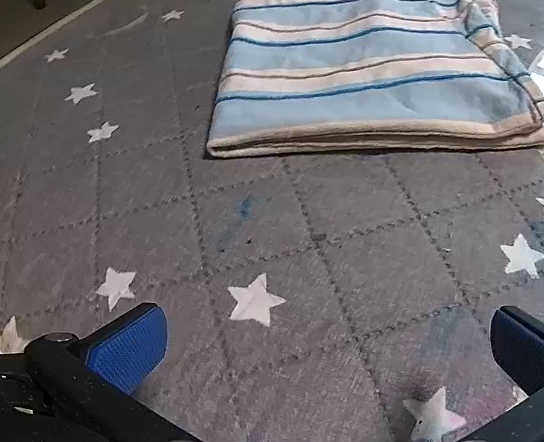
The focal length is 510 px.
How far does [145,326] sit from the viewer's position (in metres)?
0.137

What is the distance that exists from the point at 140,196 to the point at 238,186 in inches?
2.18

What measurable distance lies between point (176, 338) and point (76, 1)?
265.4cm

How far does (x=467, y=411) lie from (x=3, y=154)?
0.317 meters

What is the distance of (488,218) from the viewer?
238 millimetres

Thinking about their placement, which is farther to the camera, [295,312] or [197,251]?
[197,251]

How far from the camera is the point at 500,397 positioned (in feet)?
0.581

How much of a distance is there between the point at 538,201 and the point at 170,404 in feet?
0.684

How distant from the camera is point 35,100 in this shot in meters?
0.354

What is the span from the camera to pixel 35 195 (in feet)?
0.916

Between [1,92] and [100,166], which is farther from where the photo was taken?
[1,92]

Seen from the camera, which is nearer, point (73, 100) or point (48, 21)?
point (73, 100)

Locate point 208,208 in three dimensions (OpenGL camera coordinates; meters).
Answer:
(-0.033, 0.006, -0.260)

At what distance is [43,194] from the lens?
0.918 feet

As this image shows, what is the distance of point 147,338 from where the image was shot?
0.137 m

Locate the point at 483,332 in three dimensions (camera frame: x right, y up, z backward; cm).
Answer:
(8.9, -4.9, -19.7)

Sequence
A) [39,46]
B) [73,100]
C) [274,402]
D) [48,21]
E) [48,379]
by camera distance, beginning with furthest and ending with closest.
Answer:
[48,21], [39,46], [73,100], [274,402], [48,379]

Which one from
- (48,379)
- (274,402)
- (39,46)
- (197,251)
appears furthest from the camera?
(39,46)

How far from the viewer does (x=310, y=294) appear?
8.66 inches

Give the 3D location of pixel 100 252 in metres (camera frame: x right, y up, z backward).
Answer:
(-0.088, -0.017, -0.246)

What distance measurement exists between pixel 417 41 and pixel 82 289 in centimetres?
25.8

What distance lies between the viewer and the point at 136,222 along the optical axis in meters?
0.258

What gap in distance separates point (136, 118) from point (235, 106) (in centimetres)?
7.6
